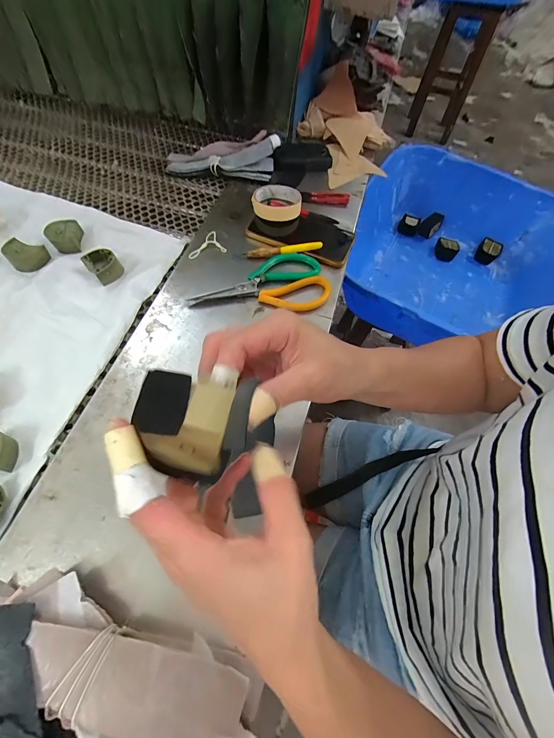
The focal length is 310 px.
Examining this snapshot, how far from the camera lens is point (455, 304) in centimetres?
80.1

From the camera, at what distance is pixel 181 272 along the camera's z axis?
0.44 m

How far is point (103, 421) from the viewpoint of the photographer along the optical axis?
0.33m

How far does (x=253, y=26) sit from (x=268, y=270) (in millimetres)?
349

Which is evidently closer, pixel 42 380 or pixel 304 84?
pixel 42 380

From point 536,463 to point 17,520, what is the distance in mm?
418

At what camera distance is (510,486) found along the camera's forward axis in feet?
0.64

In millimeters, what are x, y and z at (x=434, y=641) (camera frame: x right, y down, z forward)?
(128, 221, 250)

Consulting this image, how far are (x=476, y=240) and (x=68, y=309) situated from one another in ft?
3.33

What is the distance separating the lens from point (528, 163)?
66.91 inches

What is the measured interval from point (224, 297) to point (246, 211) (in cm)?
18.5

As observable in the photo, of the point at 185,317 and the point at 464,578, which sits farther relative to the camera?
the point at 185,317

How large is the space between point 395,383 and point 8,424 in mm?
405

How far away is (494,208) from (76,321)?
1.01 meters

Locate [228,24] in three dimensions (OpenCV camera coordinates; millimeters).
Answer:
(-71, -505, 452)

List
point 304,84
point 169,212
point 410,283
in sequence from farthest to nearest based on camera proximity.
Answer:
1. point 410,283
2. point 304,84
3. point 169,212

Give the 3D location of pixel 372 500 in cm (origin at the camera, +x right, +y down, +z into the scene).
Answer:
(13.0, 18.0, 42.0)

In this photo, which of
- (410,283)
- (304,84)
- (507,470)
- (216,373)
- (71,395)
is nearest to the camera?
(216,373)

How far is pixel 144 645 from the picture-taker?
223mm

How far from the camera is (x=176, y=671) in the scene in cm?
22.0

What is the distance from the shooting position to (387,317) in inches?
24.54

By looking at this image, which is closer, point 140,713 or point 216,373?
point 216,373

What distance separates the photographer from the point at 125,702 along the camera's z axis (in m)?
0.20
